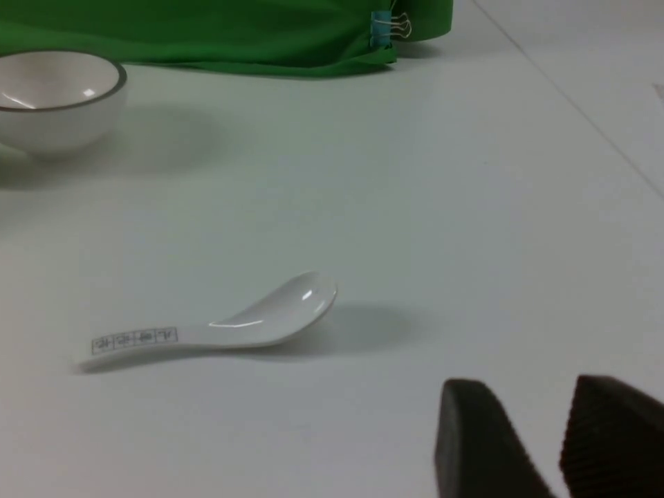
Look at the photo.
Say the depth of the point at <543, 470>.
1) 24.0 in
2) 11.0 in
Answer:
2) 11.0 in
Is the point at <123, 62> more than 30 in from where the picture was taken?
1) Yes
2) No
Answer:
2) No
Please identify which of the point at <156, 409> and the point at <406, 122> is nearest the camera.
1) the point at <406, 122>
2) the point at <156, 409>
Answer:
2) the point at <156, 409>
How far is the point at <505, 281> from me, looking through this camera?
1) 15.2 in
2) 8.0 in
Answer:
1) 15.2 in
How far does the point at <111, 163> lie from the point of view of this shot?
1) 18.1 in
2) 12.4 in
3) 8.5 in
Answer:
1) 18.1 in
